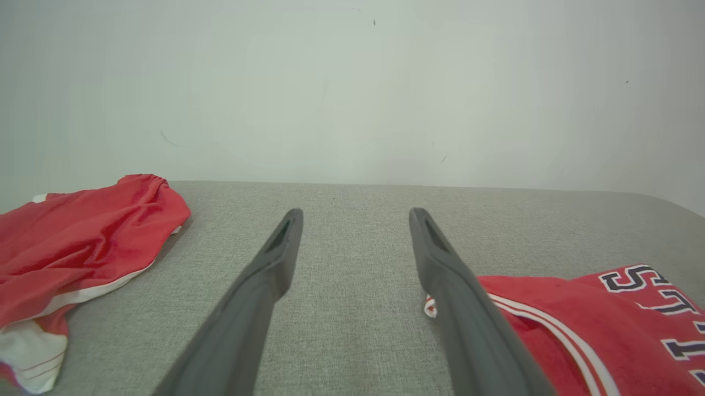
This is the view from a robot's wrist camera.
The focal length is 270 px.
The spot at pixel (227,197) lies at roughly 13.8 in from the camera.
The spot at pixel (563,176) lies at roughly 23.6 in from the camera.
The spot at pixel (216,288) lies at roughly 8.3 in from the camera.
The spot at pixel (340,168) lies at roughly 21.8 in from the camera.
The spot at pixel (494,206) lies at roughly 14.5 in from the camera.
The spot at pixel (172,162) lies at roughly 20.4 in from the camera.
